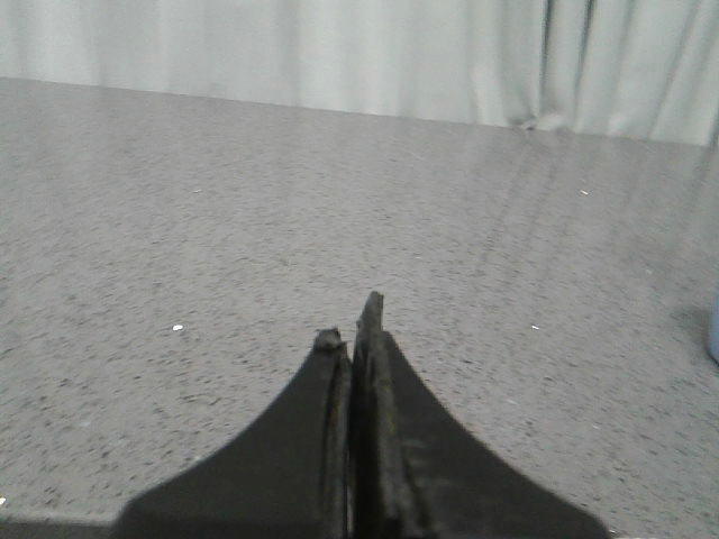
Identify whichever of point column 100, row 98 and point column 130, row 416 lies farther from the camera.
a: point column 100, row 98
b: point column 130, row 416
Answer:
a: point column 100, row 98
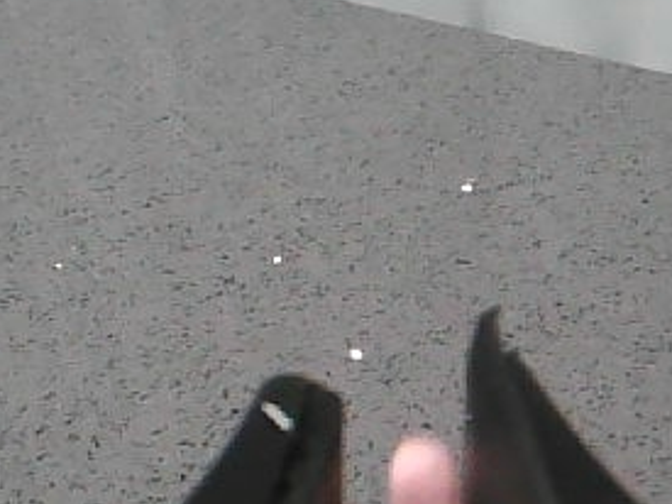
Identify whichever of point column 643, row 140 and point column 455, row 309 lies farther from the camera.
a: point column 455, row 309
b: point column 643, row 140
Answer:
b: point column 643, row 140
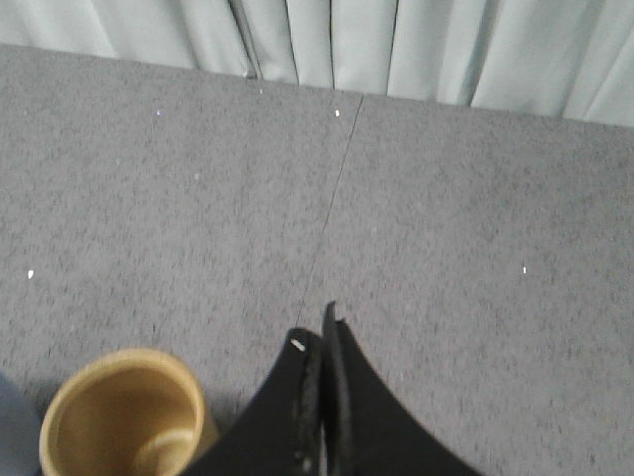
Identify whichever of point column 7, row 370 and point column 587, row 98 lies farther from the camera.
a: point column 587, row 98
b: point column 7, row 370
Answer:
a: point column 587, row 98
